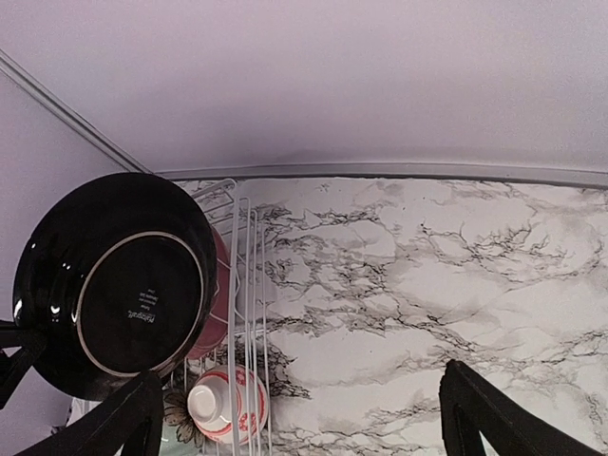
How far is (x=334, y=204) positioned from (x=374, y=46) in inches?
9.53

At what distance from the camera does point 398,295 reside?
382 millimetres

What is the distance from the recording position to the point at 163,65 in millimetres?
416

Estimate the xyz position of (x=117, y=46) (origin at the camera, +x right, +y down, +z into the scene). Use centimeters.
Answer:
(-27.1, -27.1, 39.2)

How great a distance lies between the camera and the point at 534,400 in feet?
0.83

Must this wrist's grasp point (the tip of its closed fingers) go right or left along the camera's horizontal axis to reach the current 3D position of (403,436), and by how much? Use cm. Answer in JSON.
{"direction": "right", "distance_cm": 11.7}

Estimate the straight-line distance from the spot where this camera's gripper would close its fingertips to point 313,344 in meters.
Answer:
0.33

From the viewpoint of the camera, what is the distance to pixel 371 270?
41.3cm

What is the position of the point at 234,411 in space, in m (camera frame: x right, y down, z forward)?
(-0.072, 0.216, 0.333)

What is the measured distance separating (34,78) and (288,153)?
602 mm

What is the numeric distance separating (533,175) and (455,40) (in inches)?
8.72

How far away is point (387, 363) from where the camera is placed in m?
0.35

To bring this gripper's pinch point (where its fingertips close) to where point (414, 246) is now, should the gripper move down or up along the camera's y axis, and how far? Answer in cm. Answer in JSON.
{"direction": "up", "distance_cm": 2.5}

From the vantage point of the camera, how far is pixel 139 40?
0.38m

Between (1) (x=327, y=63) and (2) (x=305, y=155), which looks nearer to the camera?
(1) (x=327, y=63)

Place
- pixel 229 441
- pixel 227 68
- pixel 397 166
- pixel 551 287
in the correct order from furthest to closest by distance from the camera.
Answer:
pixel 397 166 → pixel 227 68 → pixel 229 441 → pixel 551 287

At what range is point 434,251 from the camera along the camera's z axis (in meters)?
0.39

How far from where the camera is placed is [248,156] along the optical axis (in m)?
0.60

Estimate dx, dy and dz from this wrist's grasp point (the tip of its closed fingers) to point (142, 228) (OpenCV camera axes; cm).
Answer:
(-12.4, -4.9, 14.5)

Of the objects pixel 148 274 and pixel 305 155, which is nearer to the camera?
pixel 148 274

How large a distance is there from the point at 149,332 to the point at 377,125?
36.8 cm

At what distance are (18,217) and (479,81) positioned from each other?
2.781 ft

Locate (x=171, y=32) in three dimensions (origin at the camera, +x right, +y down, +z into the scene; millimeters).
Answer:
(-163, -251, 354)

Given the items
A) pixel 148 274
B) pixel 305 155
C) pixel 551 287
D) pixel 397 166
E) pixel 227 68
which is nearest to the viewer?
pixel 148 274

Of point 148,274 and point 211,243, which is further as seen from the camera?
point 211,243

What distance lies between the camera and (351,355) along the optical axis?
374 millimetres

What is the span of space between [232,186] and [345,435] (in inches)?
18.07
